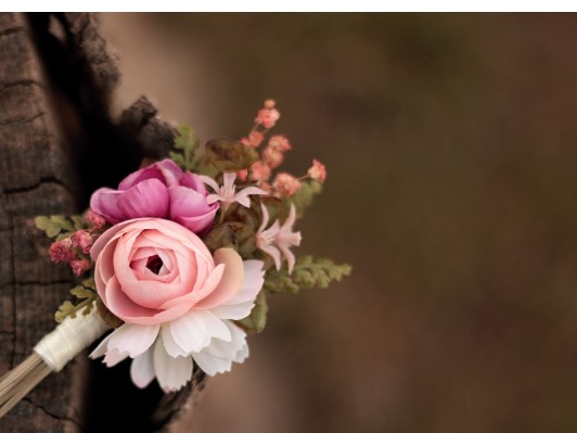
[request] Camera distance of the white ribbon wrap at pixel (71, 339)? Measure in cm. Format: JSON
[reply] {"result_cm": 34.9}
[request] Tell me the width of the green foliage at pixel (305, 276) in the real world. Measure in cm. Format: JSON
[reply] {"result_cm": 1.0}
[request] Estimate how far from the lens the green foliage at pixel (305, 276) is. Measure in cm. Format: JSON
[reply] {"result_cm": 35.3}
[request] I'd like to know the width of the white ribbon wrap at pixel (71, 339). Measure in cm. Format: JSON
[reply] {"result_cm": 1.1}
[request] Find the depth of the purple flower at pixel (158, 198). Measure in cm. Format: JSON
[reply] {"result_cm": 33.4}
